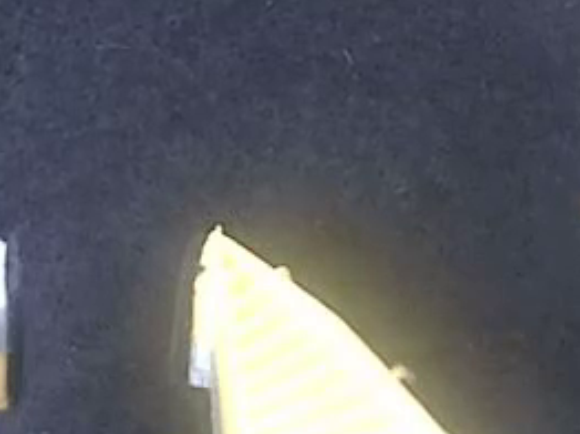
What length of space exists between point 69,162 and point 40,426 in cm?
4.4

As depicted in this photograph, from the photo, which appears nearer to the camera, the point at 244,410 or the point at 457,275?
the point at 244,410

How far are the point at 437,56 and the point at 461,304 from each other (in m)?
0.045

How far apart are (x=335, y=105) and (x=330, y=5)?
0.76 inches

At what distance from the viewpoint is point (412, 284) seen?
179 mm

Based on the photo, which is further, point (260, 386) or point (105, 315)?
point (105, 315)

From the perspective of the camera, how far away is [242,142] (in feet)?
0.582

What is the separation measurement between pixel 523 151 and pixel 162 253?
0.068 m

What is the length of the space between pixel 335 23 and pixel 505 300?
0.057m

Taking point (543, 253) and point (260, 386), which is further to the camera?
point (543, 253)

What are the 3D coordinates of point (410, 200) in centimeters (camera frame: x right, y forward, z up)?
(2.1, 18.2, 0.3)

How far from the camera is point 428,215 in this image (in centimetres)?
18.3

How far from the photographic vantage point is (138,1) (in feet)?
0.584

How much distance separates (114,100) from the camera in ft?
0.569

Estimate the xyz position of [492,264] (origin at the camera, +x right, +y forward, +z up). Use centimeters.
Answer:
(3.4, 18.3, -0.8)

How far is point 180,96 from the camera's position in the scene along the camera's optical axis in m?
0.176

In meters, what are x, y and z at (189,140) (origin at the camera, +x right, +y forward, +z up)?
(-0.017, 0.175, 0.013)

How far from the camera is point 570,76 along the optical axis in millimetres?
195

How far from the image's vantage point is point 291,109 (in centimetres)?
18.1

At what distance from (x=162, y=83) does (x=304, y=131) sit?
0.027m

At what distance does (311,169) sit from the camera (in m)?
0.179
